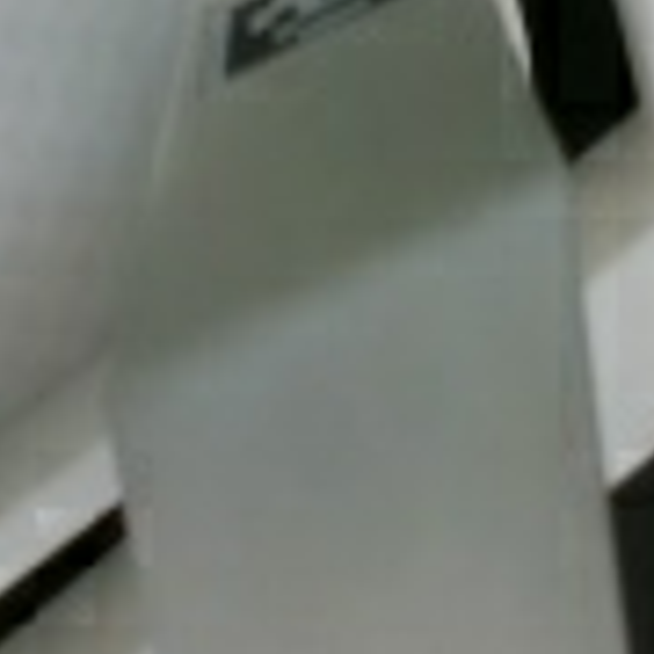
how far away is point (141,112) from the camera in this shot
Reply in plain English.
Measured from the camera, point (141,112) is 198 mm away.
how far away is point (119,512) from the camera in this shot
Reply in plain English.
Measured from the camera, point (119,512) is 201 mm away.
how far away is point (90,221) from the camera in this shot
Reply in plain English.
Measured from the camera, point (90,221) is 202 mm away.
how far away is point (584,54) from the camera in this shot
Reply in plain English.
Measured from the camera, point (584,54) is 198 mm away.
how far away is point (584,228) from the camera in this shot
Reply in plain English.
Measured from the camera, point (584,228) is 188 mm away.
